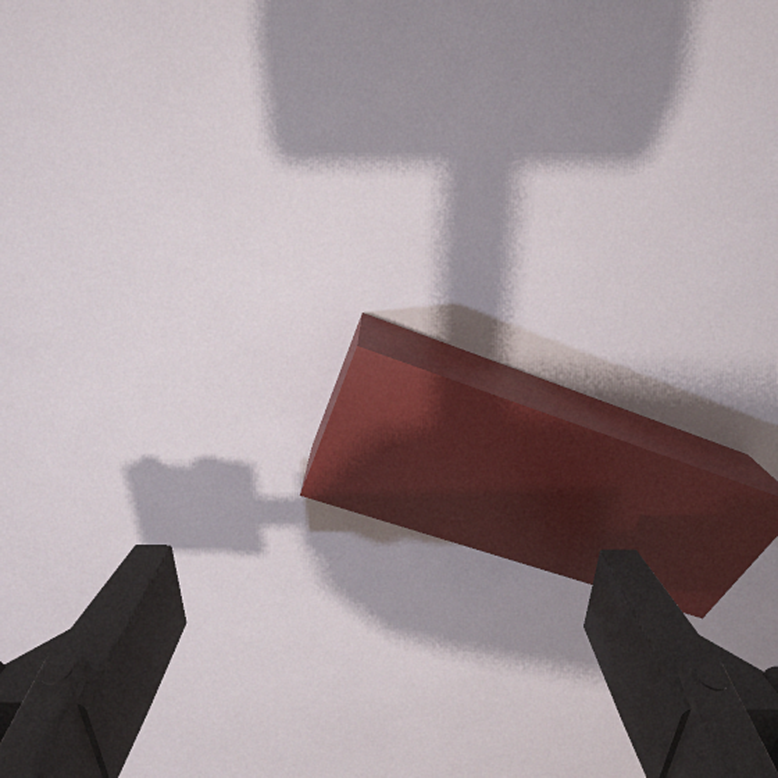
Q1. How much more forward travel do the fingers need to be level with the block?
A1. 0.4 inches

Q2. How far forward must the end effector still travel before its fingertips come level with the point at <196, 586>?
A2. 1.3 inches

Q3. How far is the point at <185, 300> from the end effector fingertips?
A3. 3.2 inches

Q4. how far do I still have to push forward to be even with the point at <493, 224>
A4. 1.2 inches

Q5. left or right of the jaws: the block
A5. right

Q6. To aim straight at the block, how far up or down in the gripper frame should the gripper travel?
A6. 1.0 inches up

